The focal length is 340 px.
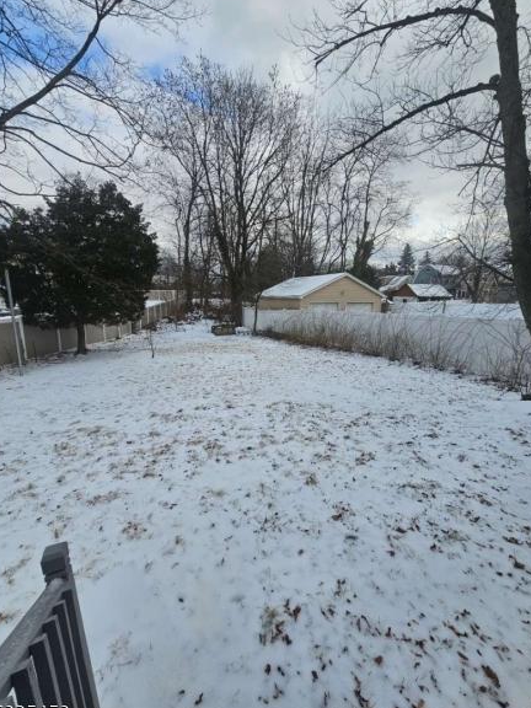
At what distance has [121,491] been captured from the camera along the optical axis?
3330 mm

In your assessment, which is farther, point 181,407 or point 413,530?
point 181,407

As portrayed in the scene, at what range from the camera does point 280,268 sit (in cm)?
2966

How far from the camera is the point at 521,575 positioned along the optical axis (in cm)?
232

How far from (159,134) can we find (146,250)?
6177 mm

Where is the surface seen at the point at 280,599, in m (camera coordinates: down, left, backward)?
(1.58, -0.10, -2.17)

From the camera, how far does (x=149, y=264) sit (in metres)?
12.1

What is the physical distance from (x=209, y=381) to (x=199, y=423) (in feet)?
8.59

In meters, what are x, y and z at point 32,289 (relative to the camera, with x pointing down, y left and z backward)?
(-1.91, 6.91, -10.02)

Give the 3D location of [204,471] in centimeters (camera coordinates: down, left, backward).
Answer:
(129, 67, -370)

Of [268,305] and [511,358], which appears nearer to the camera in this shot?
[511,358]

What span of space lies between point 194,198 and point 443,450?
26823 millimetres

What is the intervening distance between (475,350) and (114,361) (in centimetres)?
1004

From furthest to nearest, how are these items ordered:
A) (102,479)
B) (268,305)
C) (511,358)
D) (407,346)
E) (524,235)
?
(268,305)
(407,346)
(511,358)
(524,235)
(102,479)

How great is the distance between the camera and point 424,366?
942 cm

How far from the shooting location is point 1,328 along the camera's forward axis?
30.0ft

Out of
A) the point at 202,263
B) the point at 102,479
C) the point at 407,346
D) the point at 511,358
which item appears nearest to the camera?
the point at 102,479

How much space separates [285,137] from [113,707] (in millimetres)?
23569

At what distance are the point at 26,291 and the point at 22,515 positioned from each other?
920cm

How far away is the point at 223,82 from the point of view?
18696mm

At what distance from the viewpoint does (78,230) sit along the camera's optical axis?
1034 centimetres

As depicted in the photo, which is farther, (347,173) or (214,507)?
(347,173)

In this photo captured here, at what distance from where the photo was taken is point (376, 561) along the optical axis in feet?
8.06
